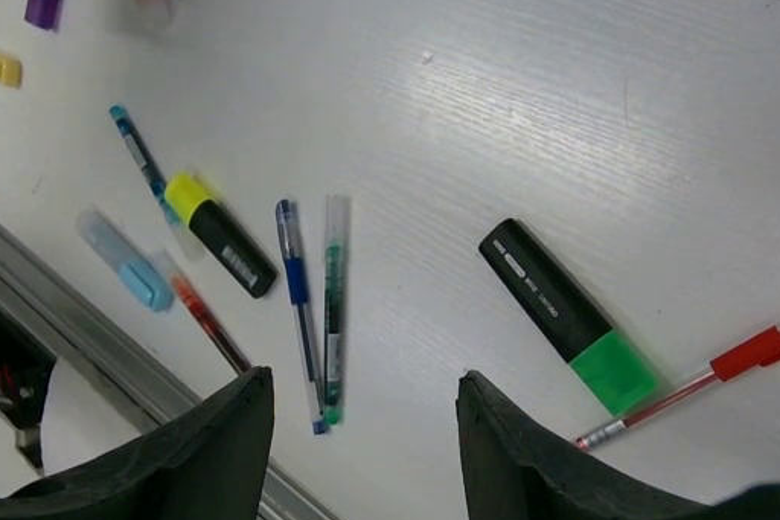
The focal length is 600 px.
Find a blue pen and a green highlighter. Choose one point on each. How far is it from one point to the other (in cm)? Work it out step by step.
Blue pen: at (290, 240), depth ~ 37.6 cm
Green highlighter: at (597, 354), depth ~ 27.2 cm
Gap across the image ~ 16.9 cm
Depth gap = 37.6 - 27.2 = 10.4 cm
Straight-line distance = sqrt(gap across the image**2 + depth gap**2) = sqrt(16.9**2 + 10.4**2) = 19.8 cm
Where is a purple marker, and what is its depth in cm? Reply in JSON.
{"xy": [43, 11], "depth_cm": 47.9}
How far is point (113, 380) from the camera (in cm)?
51.1
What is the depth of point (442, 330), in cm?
33.0
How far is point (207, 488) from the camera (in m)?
0.10
